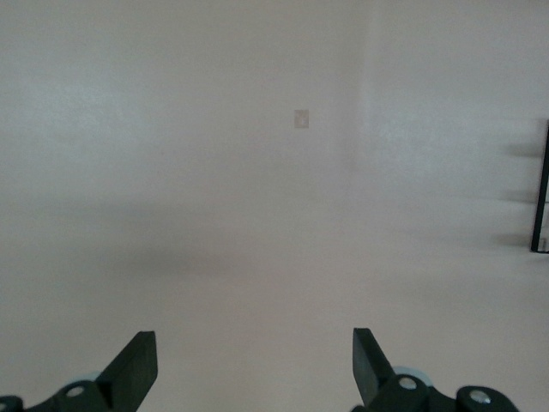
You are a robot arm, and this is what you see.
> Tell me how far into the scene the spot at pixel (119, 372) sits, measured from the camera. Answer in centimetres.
approximately 11.5 cm
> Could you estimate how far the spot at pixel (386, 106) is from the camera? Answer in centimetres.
approximately 53.9 cm
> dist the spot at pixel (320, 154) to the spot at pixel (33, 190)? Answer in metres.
approximately 0.481 m
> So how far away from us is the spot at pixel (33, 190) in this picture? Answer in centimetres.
approximately 55.0 cm
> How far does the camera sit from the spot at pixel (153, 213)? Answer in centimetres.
approximately 55.7 cm
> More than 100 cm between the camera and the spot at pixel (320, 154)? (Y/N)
N
